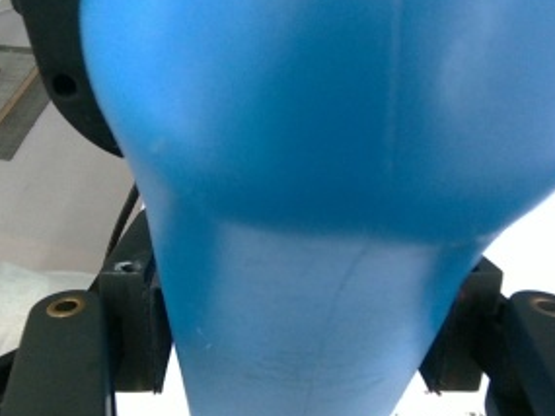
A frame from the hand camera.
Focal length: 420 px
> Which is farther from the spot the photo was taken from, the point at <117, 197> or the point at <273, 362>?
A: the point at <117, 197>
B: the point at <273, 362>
A
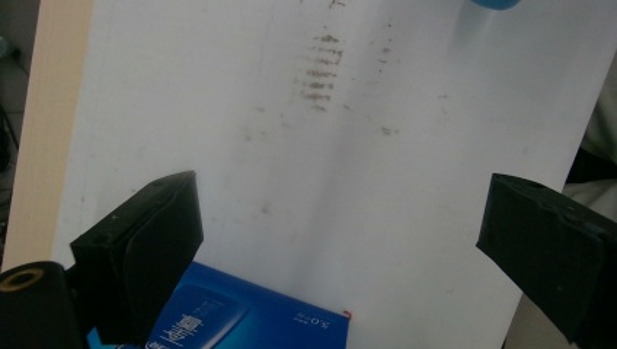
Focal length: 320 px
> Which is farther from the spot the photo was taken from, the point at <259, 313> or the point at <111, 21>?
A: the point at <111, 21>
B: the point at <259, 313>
A
